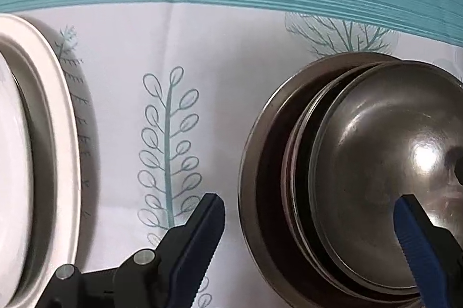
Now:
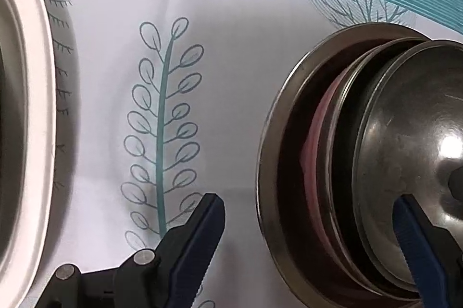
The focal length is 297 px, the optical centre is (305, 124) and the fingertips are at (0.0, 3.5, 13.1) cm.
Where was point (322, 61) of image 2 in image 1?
[294, 91]
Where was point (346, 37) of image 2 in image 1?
[318, 68]
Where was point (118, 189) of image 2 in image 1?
[135, 215]
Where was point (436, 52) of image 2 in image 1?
[391, 73]
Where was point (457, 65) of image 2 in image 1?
[416, 83]
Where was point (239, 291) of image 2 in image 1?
[245, 299]
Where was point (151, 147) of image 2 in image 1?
[161, 179]
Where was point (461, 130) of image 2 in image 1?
[433, 143]
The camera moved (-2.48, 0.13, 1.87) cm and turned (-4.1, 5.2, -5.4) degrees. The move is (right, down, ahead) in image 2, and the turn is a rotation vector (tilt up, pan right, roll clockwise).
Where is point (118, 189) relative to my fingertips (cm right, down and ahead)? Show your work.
In image 1: (135, 215)
Lens distortion: too large to triangulate
Depth by eye ≈ 12.1 cm
Right of the camera ≈ -9.2 cm
Down from the camera ≈ 3.2 cm
From the fingertips = (right, down, depth) − fingertips = (-9.2, 3.2, 12.1) − (0.0, 3.5, 13.1) = (-9.2, -0.3, -1.0) cm
Would the fingertips close on that exact spot? no
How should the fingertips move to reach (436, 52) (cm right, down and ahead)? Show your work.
In image 1: (391, 73)
Lens distortion: too large to triangulate
Depth by eye ≈ 12.2 cm
Right of the camera ≈ 5.9 cm
Down from the camera ≈ -3.3 cm
From the fingertips = (right, down, depth) − fingertips = (5.9, -3.3, 12.2) − (0.0, 3.5, 13.1) = (5.9, -6.8, -0.9) cm
Would the fingertips close on that exact spot? no
